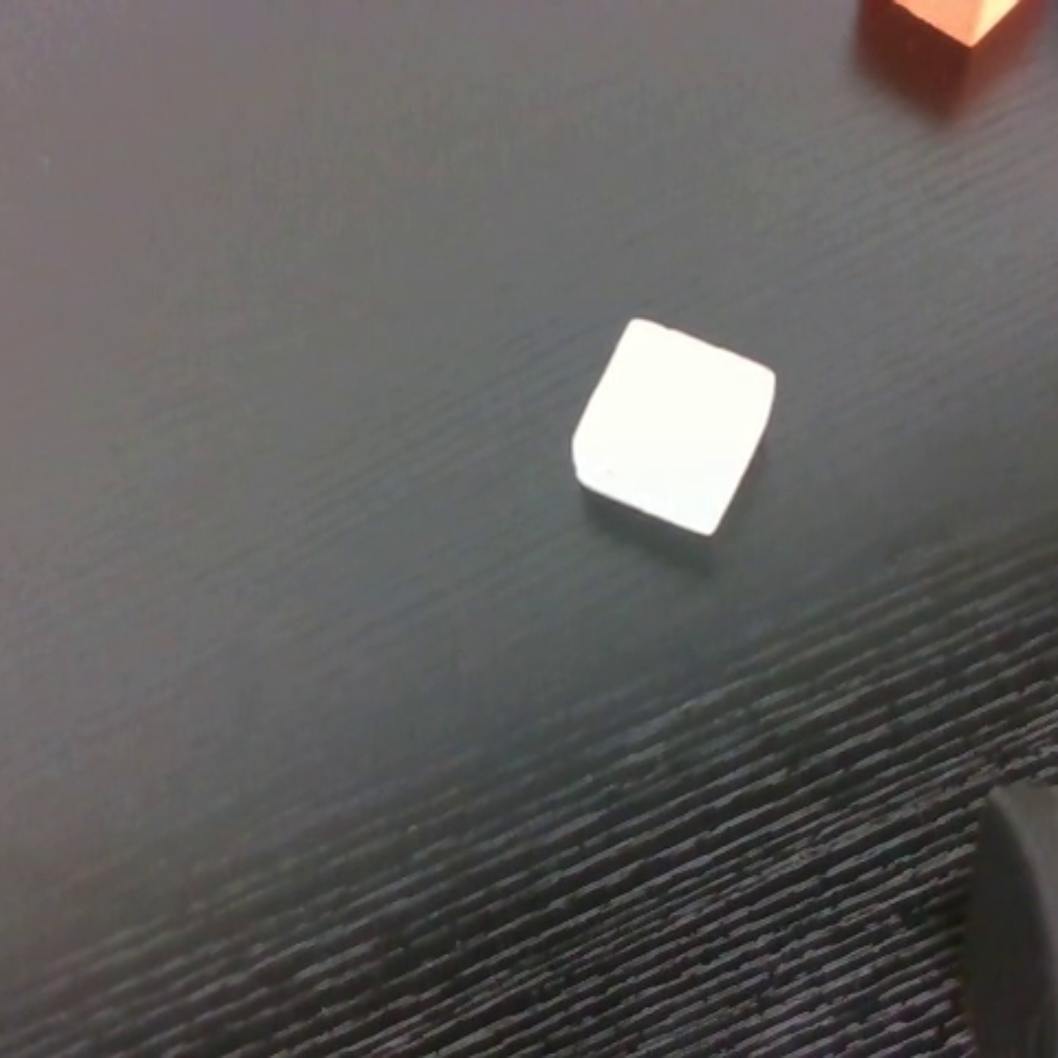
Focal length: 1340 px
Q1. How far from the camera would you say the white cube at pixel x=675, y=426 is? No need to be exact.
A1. The white cube at pixel x=675, y=426 sits about 31 centimetres away.

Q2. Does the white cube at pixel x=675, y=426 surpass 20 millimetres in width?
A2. Yes

